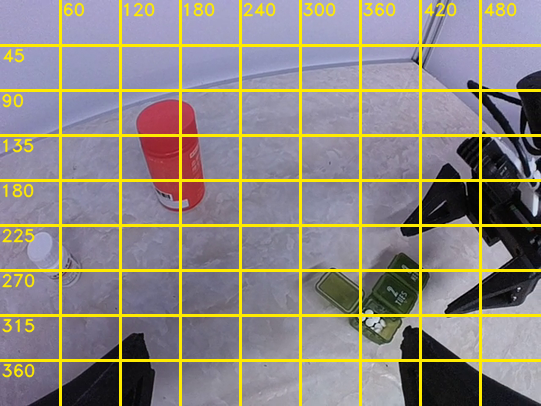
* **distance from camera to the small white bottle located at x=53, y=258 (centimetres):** 20.8
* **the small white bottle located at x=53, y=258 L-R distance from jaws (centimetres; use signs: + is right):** -19.0
